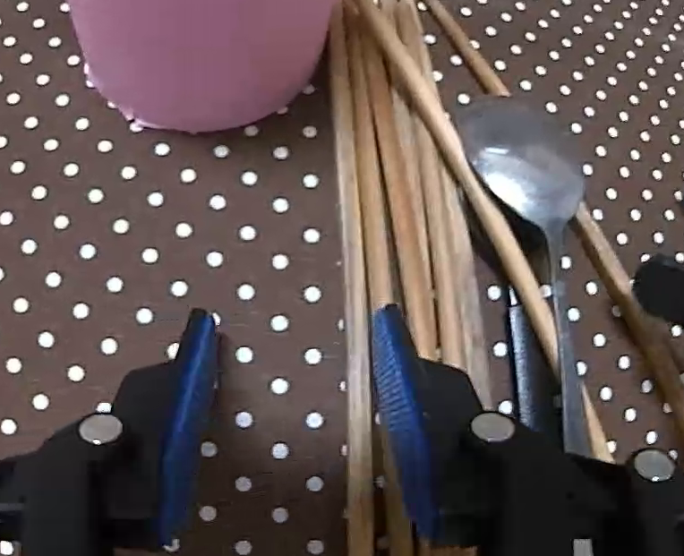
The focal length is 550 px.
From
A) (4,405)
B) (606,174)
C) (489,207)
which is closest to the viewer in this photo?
(4,405)

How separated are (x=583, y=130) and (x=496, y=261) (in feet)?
0.213

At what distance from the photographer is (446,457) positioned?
7.9 cm

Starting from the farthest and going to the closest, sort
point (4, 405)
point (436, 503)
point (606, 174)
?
1. point (606, 174)
2. point (4, 405)
3. point (436, 503)

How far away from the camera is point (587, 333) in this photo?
5.89 inches

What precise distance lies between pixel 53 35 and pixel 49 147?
0.043m

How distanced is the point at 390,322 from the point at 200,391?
1.71 inches

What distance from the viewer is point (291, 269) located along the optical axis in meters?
0.139

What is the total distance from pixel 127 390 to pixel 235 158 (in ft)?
0.244

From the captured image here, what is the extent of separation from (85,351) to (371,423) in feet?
0.232

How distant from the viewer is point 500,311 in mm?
144

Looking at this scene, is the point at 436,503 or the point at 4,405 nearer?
the point at 436,503

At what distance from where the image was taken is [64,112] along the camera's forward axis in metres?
0.140

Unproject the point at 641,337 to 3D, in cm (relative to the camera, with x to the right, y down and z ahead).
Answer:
(9.1, 2.1, 15.1)

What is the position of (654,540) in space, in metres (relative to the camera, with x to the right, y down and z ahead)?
(0.042, 0.037, 0.060)

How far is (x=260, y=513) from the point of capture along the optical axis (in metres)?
0.120

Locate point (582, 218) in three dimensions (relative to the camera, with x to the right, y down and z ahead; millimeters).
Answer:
(74, -16, 158)

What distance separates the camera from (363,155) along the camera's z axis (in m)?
0.146

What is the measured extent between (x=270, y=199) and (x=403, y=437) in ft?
0.246

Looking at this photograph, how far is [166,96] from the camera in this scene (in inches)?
5.05

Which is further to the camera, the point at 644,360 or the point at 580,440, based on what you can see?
the point at 644,360

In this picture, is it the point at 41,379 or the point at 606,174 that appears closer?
the point at 41,379

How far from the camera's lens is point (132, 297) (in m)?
0.129
